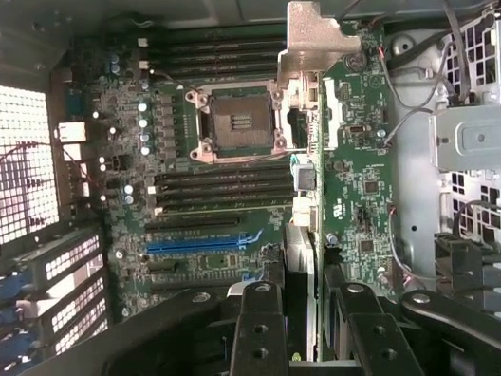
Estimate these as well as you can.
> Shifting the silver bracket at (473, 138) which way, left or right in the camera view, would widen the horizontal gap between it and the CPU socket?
Right
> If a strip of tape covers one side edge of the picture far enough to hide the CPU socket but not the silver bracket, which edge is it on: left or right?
Left
